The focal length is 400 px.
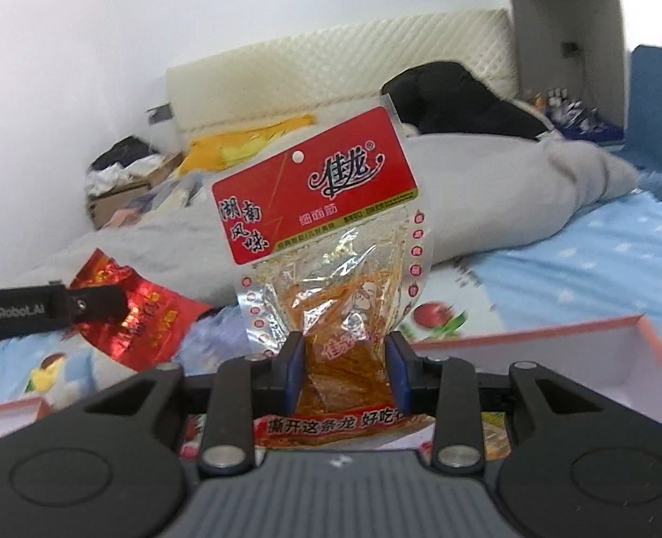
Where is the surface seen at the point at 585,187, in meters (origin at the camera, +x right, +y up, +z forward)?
(0.568, 0.174, 0.753)

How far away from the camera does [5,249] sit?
1.201m

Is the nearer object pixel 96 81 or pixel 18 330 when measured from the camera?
pixel 18 330

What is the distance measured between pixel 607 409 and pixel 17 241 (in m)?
1.815

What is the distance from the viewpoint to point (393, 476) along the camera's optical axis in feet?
0.175

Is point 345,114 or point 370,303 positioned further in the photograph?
point 345,114

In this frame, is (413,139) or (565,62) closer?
(413,139)

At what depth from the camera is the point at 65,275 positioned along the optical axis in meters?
0.790

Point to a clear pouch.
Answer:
(324, 234)

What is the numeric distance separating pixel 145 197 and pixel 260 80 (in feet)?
2.866

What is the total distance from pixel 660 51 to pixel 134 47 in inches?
103.27

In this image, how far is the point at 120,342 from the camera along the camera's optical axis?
19.5cm

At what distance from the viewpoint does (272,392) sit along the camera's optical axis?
0.301 feet

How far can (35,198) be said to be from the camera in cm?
140.0

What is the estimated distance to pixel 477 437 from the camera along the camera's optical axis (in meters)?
0.062

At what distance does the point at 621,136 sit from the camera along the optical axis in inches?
57.53

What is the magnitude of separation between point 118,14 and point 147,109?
0.621 metres

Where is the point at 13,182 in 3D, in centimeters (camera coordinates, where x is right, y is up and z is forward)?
(-133.8, 33.0, 125.7)
